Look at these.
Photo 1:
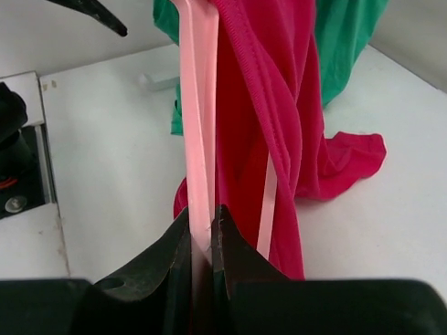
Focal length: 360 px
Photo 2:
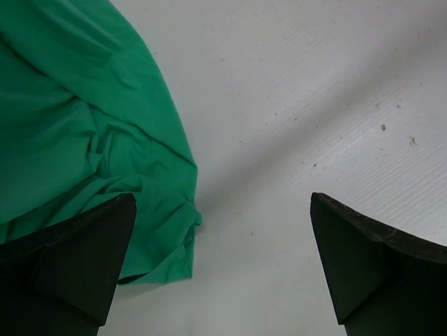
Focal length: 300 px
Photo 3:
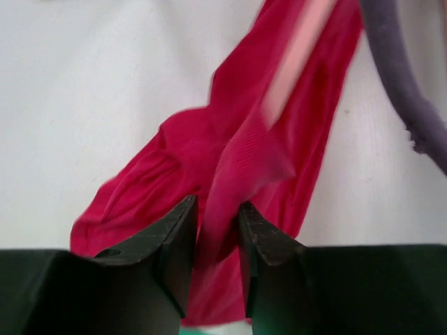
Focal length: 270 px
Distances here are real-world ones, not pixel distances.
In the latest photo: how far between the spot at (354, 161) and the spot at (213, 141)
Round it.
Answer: 17cm
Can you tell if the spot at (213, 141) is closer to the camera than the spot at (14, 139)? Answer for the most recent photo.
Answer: yes
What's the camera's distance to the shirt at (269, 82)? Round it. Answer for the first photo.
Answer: 17cm
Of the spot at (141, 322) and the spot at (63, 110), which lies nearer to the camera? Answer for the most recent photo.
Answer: the spot at (141, 322)
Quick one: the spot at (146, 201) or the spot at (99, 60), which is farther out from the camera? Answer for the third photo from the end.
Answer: the spot at (99, 60)
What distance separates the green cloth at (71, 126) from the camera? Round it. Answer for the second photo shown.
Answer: 29cm
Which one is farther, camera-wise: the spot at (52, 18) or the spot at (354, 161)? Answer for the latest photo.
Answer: the spot at (52, 18)
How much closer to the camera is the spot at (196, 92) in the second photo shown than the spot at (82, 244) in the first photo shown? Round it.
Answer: 16cm
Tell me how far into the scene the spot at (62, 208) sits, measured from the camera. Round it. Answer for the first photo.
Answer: 52cm
